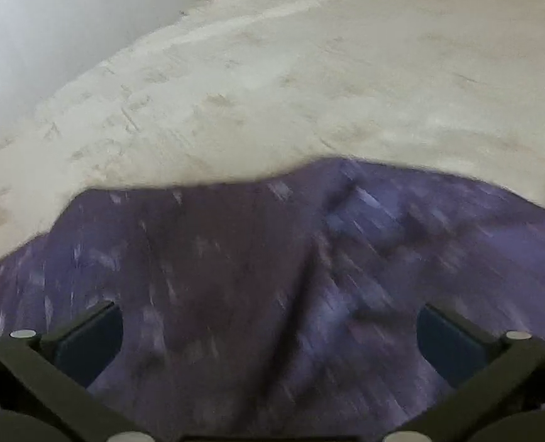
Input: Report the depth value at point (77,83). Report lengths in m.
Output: 0.761 m
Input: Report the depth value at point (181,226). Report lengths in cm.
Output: 34.3 cm
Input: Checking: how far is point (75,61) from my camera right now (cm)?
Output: 133.7 cm
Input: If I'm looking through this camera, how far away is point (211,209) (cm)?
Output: 34.8 cm
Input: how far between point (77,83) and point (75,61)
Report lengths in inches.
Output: 27.3 in
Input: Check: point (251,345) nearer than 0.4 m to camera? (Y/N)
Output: Y
